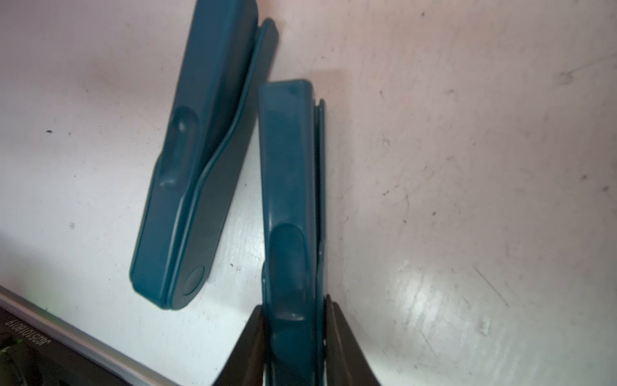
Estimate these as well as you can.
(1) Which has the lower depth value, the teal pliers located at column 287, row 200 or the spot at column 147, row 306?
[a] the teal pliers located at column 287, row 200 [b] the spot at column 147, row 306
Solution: a
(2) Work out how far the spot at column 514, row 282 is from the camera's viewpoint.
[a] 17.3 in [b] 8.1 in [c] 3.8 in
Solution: c
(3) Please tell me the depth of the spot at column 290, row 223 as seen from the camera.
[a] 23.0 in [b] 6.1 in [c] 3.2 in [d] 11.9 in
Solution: c
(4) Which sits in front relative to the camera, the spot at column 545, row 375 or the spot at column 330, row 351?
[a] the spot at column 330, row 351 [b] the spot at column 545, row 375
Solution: a
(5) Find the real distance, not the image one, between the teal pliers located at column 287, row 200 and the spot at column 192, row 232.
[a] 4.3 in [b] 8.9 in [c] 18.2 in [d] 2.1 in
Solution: d
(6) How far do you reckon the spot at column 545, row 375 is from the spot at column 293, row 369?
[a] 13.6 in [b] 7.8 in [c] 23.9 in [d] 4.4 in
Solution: d
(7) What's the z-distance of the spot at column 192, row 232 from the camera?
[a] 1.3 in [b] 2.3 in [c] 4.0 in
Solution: c
